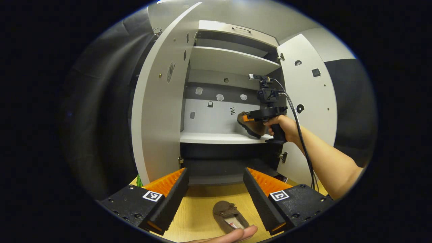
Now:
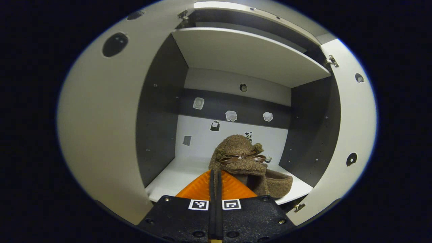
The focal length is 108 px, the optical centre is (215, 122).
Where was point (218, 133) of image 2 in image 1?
[212, 109]
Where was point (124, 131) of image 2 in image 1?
[181, 91]
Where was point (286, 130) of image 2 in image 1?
[256, 105]
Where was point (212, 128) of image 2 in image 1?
[208, 105]
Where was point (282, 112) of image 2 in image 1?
[253, 94]
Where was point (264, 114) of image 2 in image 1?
[241, 95]
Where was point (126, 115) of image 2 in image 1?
[182, 85]
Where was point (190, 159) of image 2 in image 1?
[195, 128]
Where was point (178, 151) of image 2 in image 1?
[186, 123]
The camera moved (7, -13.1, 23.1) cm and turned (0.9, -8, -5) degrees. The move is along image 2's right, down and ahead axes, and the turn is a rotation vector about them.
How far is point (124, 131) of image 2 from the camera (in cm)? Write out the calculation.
Match in image 1: (181, 91)
Lens distortion: too large to triangulate
Estimated depth ~ 10.8 cm
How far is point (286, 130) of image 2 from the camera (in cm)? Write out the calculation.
Match in image 1: (256, 105)
Lens distortion: too large to triangulate
Estimated depth ~ 42.6 cm
